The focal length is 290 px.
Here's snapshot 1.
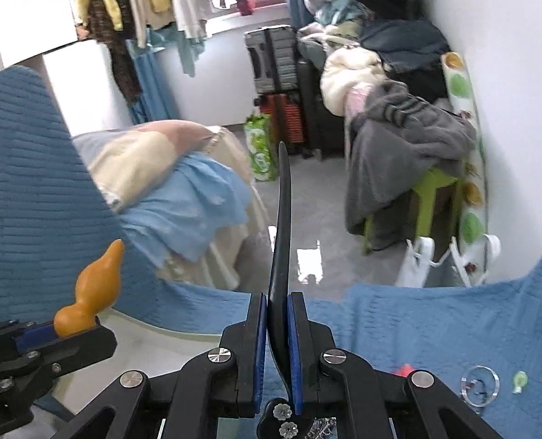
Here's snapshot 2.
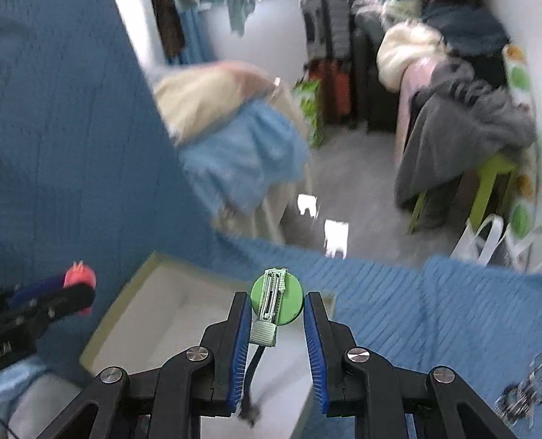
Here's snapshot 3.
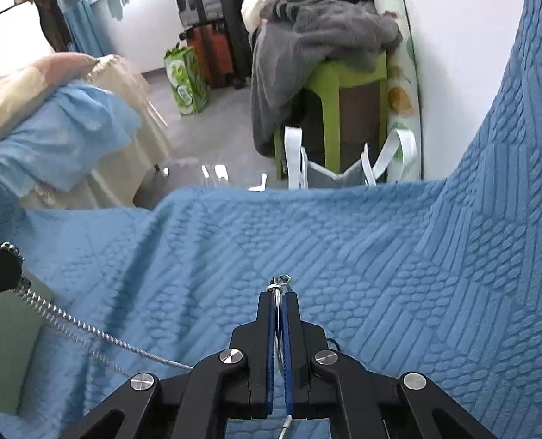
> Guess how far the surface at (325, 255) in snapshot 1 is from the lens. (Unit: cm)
about 109.2 cm
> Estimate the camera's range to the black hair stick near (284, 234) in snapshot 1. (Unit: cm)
about 14.2 cm
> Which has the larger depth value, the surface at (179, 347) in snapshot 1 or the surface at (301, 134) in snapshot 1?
the surface at (301, 134) in snapshot 1
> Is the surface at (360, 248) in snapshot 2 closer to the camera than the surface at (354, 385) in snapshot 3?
no
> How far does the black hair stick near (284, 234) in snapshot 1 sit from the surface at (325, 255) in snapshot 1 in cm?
about 98.1 cm
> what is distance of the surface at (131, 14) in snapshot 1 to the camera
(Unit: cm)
about 94.7 cm
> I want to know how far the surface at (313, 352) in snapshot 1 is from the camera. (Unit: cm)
about 8.1 cm
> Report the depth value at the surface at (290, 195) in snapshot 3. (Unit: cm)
about 31.8 cm
